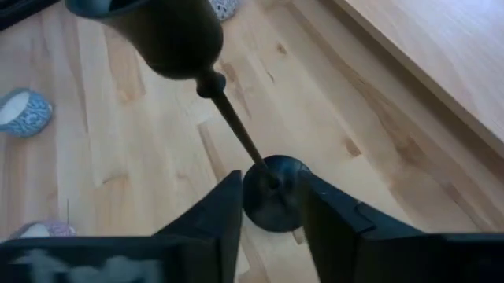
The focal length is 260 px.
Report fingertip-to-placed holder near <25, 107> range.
14 in.

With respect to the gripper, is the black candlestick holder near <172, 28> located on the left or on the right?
Left.

